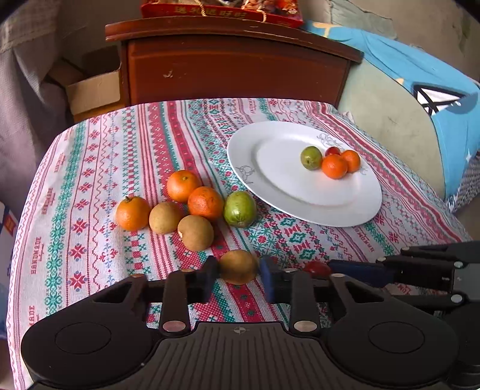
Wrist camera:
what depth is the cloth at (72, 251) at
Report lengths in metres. The camera is 0.154 metres from the cloth at (72, 251).
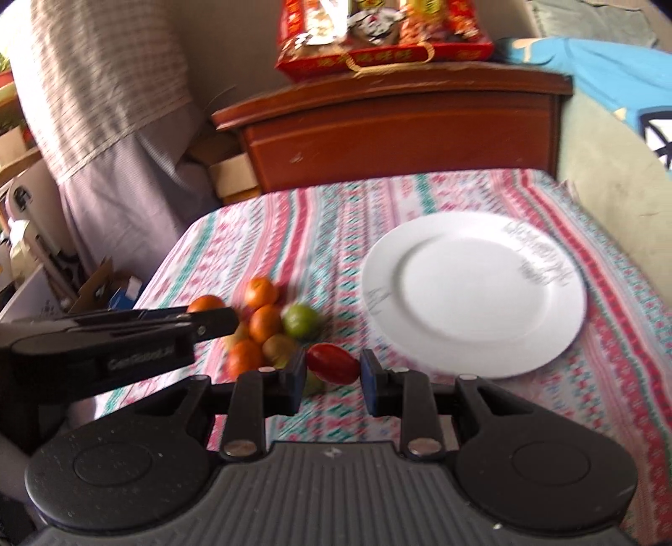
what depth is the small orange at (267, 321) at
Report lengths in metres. The camera is 0.247 metres from the small orange at (267, 321).
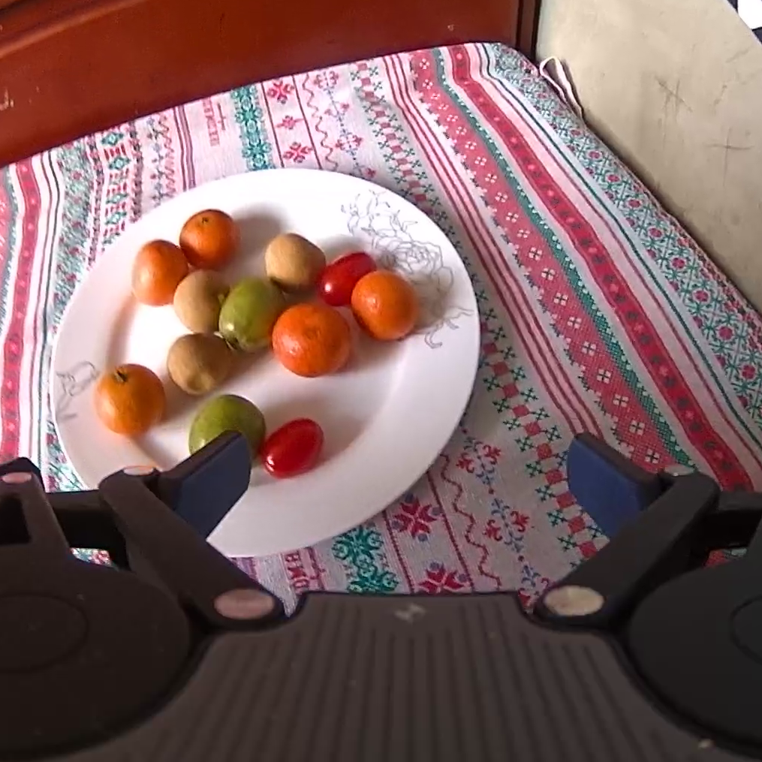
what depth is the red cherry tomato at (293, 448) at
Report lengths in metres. The camera is 0.207 metres from the red cherry tomato at (293, 448).
